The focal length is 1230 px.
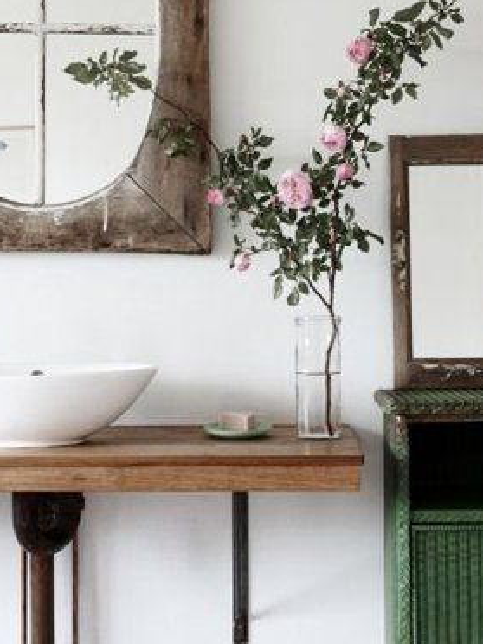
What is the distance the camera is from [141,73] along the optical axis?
9.56 feet

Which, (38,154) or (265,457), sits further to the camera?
(38,154)

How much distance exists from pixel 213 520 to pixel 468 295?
81 centimetres

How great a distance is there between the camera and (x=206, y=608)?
9.74 ft

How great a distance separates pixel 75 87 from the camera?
2937mm

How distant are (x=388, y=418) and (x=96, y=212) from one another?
2.77 feet

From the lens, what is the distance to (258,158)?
288 cm

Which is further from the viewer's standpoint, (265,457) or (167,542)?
(167,542)

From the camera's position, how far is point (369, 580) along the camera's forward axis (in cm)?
296

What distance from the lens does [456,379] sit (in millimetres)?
2885

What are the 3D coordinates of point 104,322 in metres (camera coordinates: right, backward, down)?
(-0.33, -2.97, 0.00)

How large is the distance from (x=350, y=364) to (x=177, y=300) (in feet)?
1.45

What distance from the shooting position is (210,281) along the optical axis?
2.96 metres

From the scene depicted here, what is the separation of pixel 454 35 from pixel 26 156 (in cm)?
106

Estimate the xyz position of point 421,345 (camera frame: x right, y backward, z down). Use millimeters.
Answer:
(425, -2899, 55)

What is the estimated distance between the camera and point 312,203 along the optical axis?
2832 mm

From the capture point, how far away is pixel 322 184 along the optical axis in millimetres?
2790

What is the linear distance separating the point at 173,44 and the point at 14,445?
40.7 inches

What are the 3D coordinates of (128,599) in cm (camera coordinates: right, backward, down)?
(-27, -297, 67)

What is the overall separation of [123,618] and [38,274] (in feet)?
2.81

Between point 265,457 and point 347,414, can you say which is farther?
point 347,414
